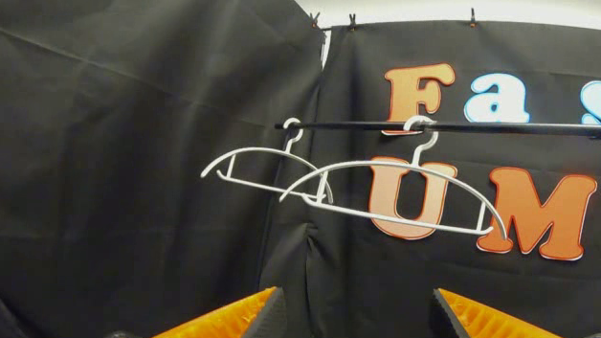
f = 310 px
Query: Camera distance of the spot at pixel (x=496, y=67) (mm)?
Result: 838 mm
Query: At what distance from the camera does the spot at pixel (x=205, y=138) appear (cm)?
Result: 82.1 cm
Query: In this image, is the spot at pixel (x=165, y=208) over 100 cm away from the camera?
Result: no
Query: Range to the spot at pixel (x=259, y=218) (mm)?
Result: 1041 mm
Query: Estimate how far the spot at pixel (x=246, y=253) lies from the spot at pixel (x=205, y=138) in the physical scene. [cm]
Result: 44.4 cm
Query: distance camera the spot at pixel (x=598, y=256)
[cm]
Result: 53.5 cm
